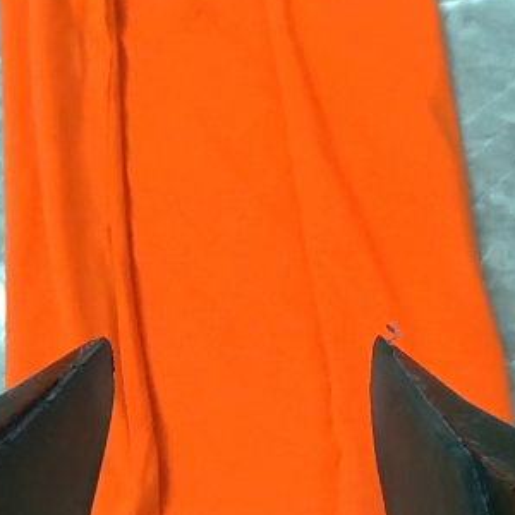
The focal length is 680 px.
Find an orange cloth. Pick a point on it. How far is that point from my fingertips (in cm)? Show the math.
Where the fingertips would meet: pixel (237, 359), depth: about 14.9 cm
Orange cloth: pixel (236, 162), depth: about 35.0 cm
Forward = object depth - fingertip depth = 35.0 - 14.9 = 20.1 cm
Right of the fingertips: about -0.8 cm
Down from the fingertips: about -7.7 cm
Total distance = sqrt(forward^2 + right^2 + down^2) = sqrt(20.1^2 + (-0.8)^2 + (-7.7)^2) = 21.5 cm
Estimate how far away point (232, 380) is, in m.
0.339
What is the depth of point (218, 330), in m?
0.344
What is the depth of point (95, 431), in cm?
13.3
